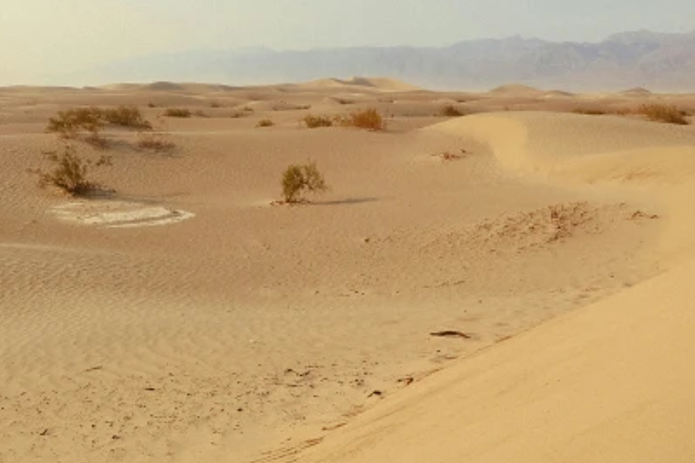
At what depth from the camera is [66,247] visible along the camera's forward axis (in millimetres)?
14483

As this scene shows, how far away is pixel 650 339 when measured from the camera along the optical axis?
5.17 meters

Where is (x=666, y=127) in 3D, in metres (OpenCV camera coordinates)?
(9.66, -3.21, 27.00)

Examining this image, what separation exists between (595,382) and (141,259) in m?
10.1

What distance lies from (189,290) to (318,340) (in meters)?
3.47

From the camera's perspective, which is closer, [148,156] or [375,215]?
[375,215]

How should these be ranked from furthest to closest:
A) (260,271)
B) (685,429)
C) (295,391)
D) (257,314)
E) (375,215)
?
(375,215), (260,271), (257,314), (295,391), (685,429)

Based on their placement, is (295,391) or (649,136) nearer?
(295,391)

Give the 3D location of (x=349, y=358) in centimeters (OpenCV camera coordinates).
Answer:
(0, 127, 848)

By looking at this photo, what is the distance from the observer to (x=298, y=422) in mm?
6621

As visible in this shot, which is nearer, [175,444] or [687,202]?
[175,444]

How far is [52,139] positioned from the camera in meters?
23.2

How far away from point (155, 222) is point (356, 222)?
406cm

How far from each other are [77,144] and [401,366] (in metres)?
17.3

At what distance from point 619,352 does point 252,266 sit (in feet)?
29.6

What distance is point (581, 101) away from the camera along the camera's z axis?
2425 inches

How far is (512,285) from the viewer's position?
1214 centimetres

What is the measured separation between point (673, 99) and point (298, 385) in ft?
228

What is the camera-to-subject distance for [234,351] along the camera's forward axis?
8708 mm

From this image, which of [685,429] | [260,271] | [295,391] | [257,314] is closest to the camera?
[685,429]

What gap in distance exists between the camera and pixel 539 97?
6574 centimetres

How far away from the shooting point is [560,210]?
1572cm

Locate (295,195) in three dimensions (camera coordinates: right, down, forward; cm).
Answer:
(-120, -83, 1881)
